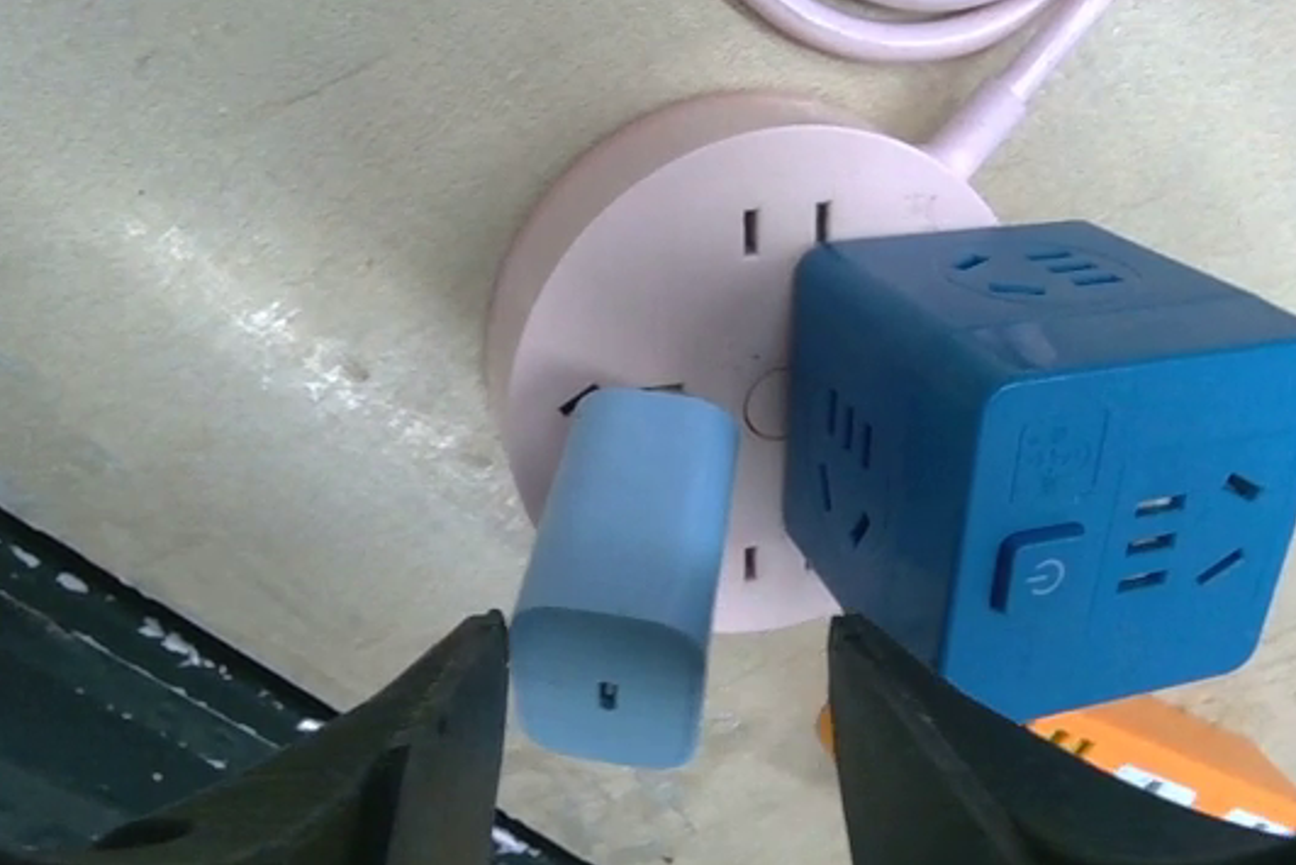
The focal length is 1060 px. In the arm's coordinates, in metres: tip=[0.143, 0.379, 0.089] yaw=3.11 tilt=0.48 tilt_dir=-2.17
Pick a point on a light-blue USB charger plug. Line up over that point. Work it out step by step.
Light-blue USB charger plug: at (624, 561)
Where the gripper would land: (671, 652)
Error right in the picture ~ -0.006 m
Error up in the picture ~ 0.014 m
Picture right, in the arm's axes = (cos(yaw), sin(yaw)) = (cos(3.11), sin(3.11)) = (-1.000, 0.032)
Picture up, in the arm's axes = (-sin(yaw), cos(yaw)) = (-0.032, -1.000)
Move = error right * picture right + error up * picture up = -0.006 * (-1.000, 0.032) + 0.014 * (-0.032, -1.000) = (0.006, -0.014) m
Goal = tip + move = (0.143, 0.379) + (0.006, -0.014) = (0.149, 0.365) m
Length of the move = sqrt(0.006**2 + (-0.014)**2) = 0.015 m
Lined up already (within 0.02 m)? 0.015 < 0.02, so yes
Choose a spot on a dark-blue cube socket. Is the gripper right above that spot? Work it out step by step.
Dark-blue cube socket: at (1063, 403)
Where the gripper would land: (671, 652)
Error right in the picture ~ 0.048 m
Error up in the picture ~ 0.037 m
Picture right, in the arm's axes = (cos(yaw), sin(yaw)) = (cos(3.11), sin(3.11)) = (-1.000, 0.032)
Picture up, in the arm's axes = (-sin(yaw), cos(yaw)) = (-0.032, -1.000)
Move = error right * picture right + error up * picture up = 0.048 * (-1.000, 0.032) + 0.037 * (-0.032, -1.000) = (-0.049, -0.035) m
Goal = tip + move = (0.143, 0.379) + (-0.049, -0.035) = (0.094, 0.344) m
Length of the move = sqrt((-0.049)**2 + (-0.035)**2) = 0.060 m
Lined up (within 0.02 m)? 0.060 >= 0.02, so no
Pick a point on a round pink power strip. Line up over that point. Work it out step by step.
Round pink power strip: at (668, 232)
Where the gripper would land: (671, 652)
Error right in the picture ~ 0.011 m
Error up in the picture ~ 0.049 m
Picture right, in the arm's axes = (cos(yaw), sin(yaw)) = (cos(3.11), sin(3.11)) = (-1.000, 0.032)
Picture up, in the arm's axes = (-sin(yaw), cos(yaw)) = (-0.032, -1.000)
Move = error right * picture right + error up * picture up = 0.011 * (-1.000, 0.032) + 0.049 * (-0.032, -1.000) = (-0.013, -0.049) m
Goal = tip + move = (0.143, 0.379) + (-0.013, -0.049) = (0.130, 0.330) m
Length of the move = sqrt((-0.013)**2 + (-0.049)**2) = 0.051 m
Lined up already (within 0.02 m)? 0.051 >= 0.02, so no
